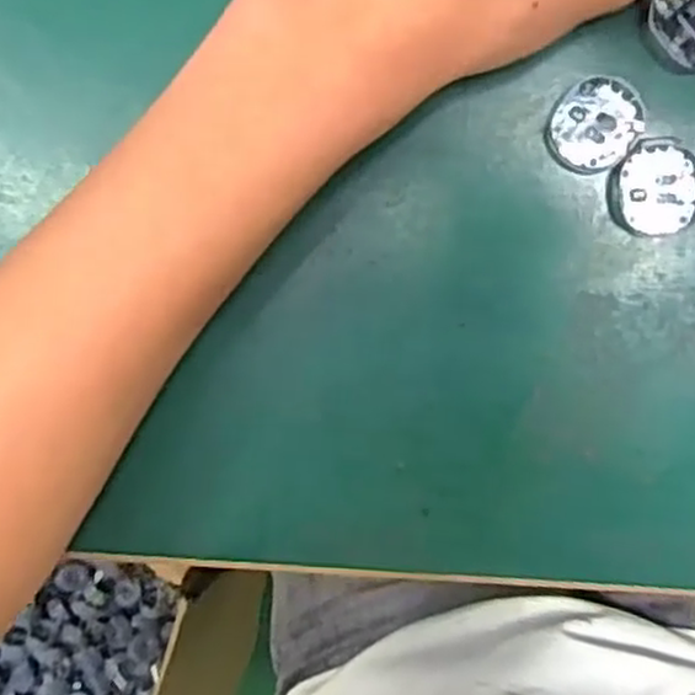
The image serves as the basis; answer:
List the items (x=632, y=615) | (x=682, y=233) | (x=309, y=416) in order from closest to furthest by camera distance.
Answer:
(x=682, y=233) < (x=309, y=416) < (x=632, y=615)

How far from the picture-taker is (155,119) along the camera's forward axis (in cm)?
23.6

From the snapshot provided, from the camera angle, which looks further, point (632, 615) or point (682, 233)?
point (632, 615)

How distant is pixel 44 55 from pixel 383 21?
4.89 inches

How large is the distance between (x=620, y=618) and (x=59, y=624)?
2.002 ft

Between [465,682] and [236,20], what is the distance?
1.114ft

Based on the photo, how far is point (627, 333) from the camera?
263mm

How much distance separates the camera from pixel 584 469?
10.72 inches

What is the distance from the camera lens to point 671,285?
0.259 m

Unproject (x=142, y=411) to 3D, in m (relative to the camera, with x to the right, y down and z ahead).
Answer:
(-0.061, 0.019, 0.266)

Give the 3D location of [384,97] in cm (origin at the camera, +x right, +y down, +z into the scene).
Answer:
(0.9, -6.4, 22.0)

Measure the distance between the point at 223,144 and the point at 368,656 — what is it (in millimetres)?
332

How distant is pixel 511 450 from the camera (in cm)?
27.5

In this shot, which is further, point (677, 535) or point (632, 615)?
point (632, 615)

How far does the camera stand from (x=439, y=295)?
0.894ft

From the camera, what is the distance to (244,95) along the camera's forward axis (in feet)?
0.728

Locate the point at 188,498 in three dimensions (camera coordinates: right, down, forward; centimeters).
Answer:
(-5.0, 4.8, 28.7)

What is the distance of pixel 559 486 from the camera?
0.900ft

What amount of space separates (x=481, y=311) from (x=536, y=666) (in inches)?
9.09

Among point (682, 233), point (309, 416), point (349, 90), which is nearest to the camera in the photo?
point (349, 90)

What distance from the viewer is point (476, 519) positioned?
0.280m

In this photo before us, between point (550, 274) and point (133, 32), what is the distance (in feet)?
0.491

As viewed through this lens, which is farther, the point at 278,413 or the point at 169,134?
the point at 278,413
